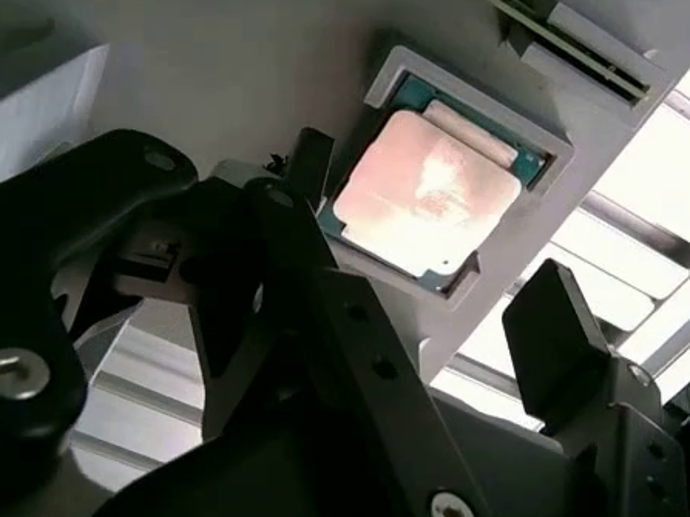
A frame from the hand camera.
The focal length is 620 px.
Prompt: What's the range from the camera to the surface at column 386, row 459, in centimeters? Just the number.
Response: 6.6

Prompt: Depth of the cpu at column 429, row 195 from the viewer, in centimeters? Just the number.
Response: 17.1

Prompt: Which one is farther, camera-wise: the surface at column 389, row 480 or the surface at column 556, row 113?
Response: surface at column 556, row 113

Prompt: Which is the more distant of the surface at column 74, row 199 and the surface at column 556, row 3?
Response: surface at column 556, row 3

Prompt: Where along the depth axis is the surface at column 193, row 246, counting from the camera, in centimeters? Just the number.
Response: 10.4

